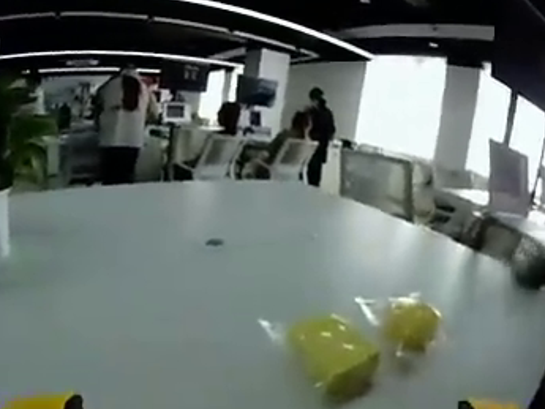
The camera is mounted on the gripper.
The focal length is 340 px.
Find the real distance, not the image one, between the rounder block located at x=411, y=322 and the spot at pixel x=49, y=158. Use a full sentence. The segment joining the rounder block located at x=411, y=322 and the spot at pixel x=49, y=158 has a length of 3301 mm.
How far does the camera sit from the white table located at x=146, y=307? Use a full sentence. The white table located at x=146, y=307 lies at roughly 408 mm from the camera.
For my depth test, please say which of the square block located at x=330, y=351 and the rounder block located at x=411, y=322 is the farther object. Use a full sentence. Given the square block located at x=330, y=351 and the rounder block located at x=411, y=322, the farther one from the lens is the rounder block.
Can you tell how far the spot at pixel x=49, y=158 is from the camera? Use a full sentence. The camera depth at the spot at pixel x=49, y=158 is 2669 mm.
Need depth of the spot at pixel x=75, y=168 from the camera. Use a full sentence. In camera coordinates, the spot at pixel x=75, y=168 has a depth of 2771 mm.
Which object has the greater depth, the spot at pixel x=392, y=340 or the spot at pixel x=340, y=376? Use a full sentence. Checking the spot at pixel x=392, y=340 against the spot at pixel x=340, y=376, the farther from the camera turns out to be the spot at pixel x=392, y=340.
